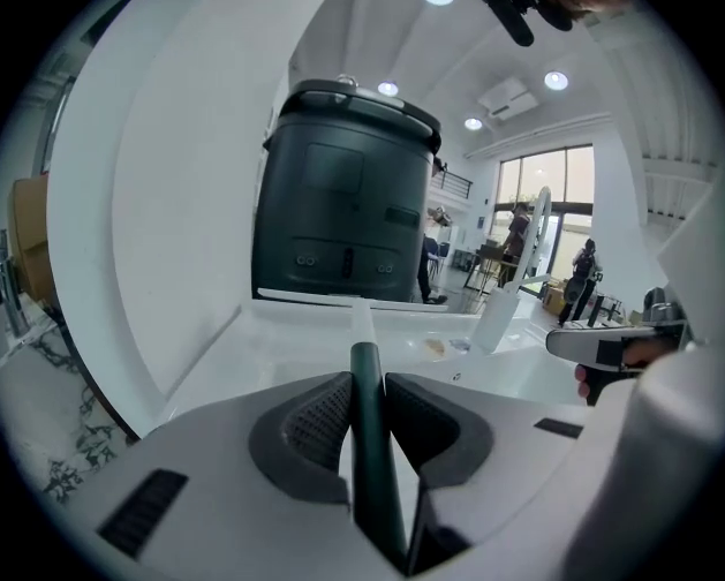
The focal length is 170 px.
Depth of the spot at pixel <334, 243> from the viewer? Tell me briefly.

Along the camera's viewing axis, the spot at pixel <334, 243> is 45 cm out.

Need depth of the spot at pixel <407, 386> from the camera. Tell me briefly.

Seen from the camera, the spot at pixel <407, 386> lies at a depth of 9 cm.

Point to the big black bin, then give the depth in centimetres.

<340, 190>, 41 cm

